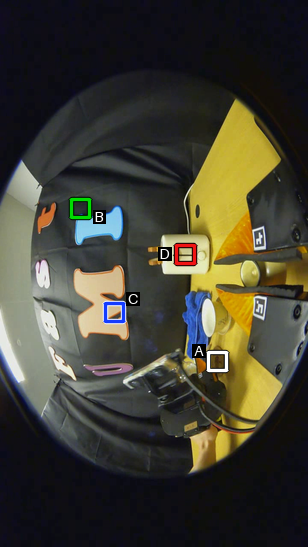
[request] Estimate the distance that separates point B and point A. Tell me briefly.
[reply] Point B and point A are 0.938 meters apart.
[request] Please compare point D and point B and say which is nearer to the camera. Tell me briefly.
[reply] Depth-wise, of point D and point B, the nearer is point D.
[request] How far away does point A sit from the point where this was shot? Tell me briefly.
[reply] Measured from the camera, point A is 0.291 meters away.
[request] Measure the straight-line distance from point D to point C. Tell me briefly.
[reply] Straight-line distance, point D to point C: 0.477 meters.
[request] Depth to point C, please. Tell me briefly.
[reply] The distance between the lens and point C is 0.623 meters.
